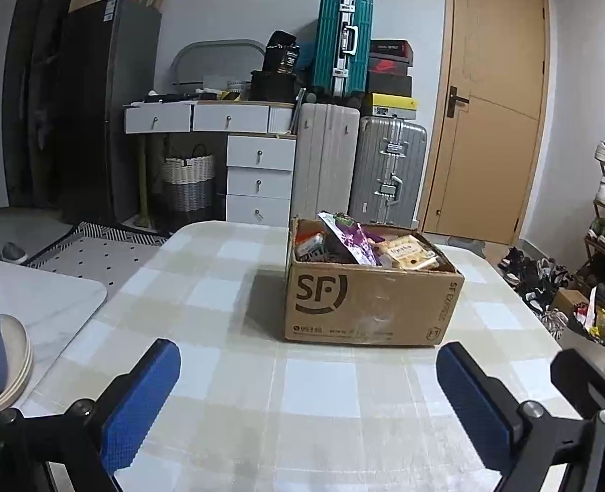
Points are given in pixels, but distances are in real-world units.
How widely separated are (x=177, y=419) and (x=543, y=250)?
343.6cm

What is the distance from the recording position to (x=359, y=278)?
326mm

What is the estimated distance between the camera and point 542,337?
1.287 ft

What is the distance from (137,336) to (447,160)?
9.197 ft

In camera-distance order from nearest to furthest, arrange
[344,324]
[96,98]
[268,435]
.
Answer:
[268,435]
[344,324]
[96,98]

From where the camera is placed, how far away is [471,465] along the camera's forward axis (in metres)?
0.212

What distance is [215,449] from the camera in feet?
0.764

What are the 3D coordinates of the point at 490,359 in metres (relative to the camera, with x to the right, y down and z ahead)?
(0.267, 0.160, 0.354)

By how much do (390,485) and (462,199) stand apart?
2953 millimetres

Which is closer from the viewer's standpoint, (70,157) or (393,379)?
(393,379)

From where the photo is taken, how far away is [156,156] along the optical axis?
2003 mm

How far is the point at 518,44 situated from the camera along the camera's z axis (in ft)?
6.463

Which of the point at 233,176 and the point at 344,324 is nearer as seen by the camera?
the point at 344,324

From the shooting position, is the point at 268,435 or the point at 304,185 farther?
the point at 304,185

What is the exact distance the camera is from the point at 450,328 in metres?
0.420

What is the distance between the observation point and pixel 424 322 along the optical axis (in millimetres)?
347

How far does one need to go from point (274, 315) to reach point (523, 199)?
3.322 meters

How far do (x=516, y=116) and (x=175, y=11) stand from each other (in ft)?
10.621

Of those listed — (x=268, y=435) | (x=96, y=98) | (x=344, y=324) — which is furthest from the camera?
(x=96, y=98)

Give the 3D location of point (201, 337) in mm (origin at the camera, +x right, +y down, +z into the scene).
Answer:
(-134, 119, 377)

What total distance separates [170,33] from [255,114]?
3.939 ft

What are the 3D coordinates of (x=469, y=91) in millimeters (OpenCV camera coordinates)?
(1502, -1419, 2234)

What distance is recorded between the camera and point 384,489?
0.202 m
